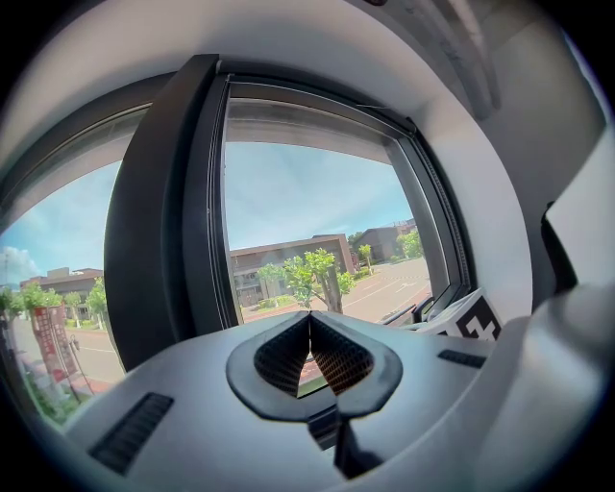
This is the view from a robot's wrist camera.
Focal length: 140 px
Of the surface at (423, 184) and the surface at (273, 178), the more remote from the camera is the surface at (423, 184).
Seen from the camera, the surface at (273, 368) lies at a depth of 65 millimeters.
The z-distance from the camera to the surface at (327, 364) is 82 millimeters.
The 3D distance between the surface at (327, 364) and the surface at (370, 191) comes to 597 millimeters.
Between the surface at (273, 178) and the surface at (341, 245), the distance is 307 millimeters.
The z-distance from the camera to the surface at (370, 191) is 545 millimeters.
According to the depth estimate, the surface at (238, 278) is 361 millimeters from the camera.
